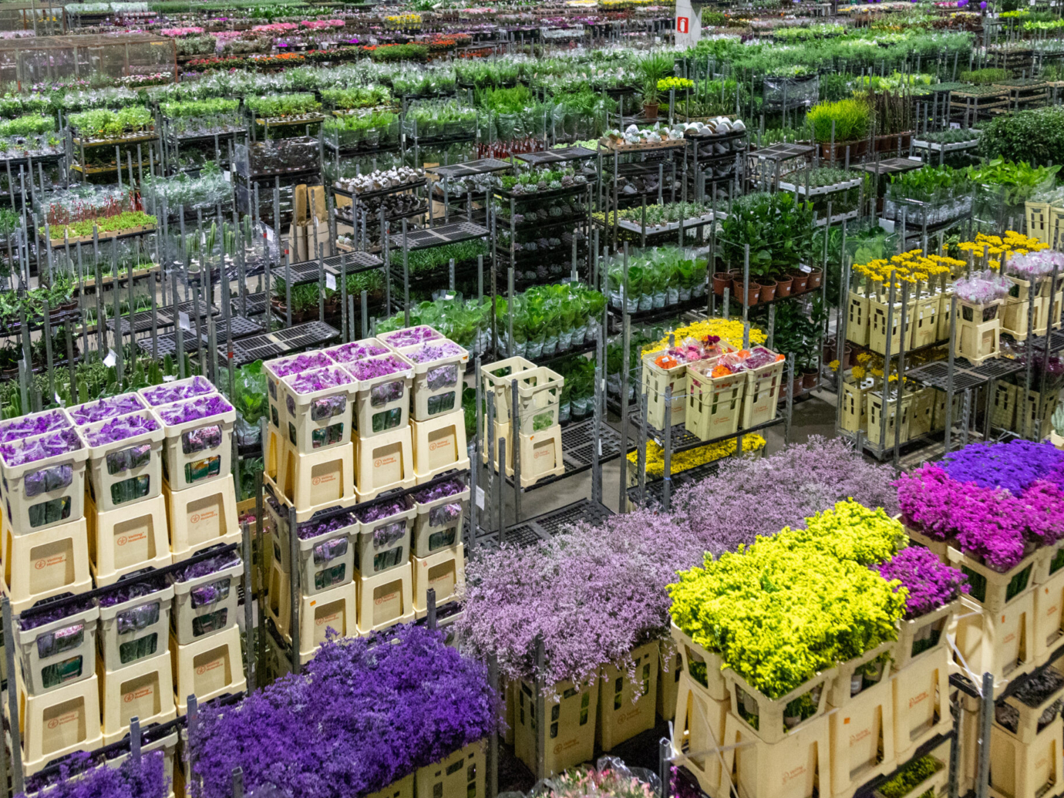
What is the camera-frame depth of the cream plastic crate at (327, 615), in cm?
469.9
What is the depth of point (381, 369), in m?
4.801
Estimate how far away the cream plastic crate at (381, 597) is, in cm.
485.5
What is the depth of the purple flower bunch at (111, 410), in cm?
435.9
